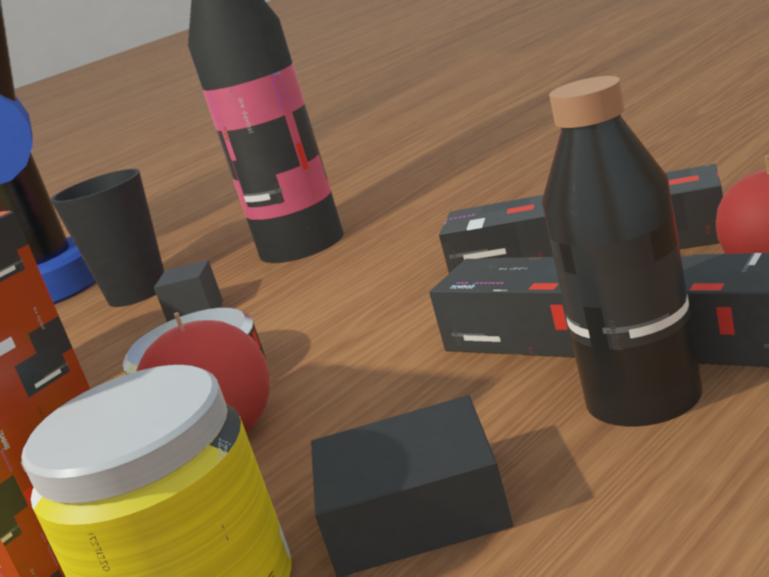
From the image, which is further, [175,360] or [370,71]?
[370,71]

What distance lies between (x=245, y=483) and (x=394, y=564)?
2.91 inches

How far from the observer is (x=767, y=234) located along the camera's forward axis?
51.3 cm

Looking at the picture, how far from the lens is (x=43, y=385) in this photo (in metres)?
0.420

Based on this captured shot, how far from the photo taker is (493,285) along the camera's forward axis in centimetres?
53.4

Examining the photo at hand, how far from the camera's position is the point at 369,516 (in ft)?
1.280

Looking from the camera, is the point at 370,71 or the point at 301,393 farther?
the point at 370,71

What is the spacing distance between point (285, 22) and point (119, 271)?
7.390 feet

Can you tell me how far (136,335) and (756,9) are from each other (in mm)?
922

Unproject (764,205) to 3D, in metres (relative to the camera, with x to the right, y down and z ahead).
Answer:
(0.203, -0.044, 0.513)

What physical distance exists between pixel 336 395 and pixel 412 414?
4.71 inches

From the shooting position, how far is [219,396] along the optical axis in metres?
0.377

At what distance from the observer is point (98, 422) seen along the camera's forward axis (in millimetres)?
373

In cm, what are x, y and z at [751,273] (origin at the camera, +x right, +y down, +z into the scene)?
(17.7, -0.7, 46.4)

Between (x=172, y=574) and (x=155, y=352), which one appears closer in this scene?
(x=172, y=574)

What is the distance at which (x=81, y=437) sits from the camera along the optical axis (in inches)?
14.37

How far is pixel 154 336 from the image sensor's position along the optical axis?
2.033 ft
